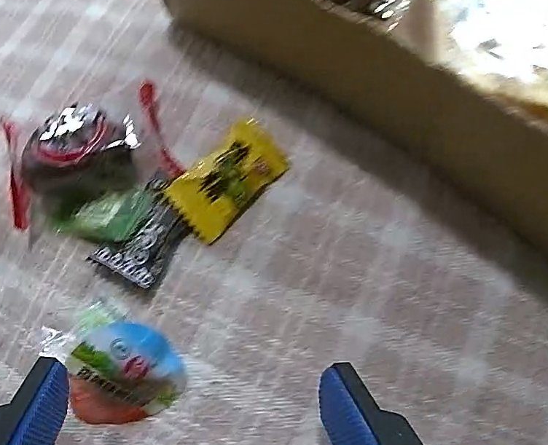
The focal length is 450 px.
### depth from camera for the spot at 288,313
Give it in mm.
I'd say 161 mm.

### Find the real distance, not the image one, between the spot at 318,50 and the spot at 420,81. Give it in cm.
Somewhere around 4.4 cm.

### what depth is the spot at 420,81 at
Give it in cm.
14.0 cm.

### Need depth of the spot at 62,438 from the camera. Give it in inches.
The camera is 5.5 in from the spot at 62,438.

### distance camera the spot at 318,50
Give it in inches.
Somewhere near 6.5 in.

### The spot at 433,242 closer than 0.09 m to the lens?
no

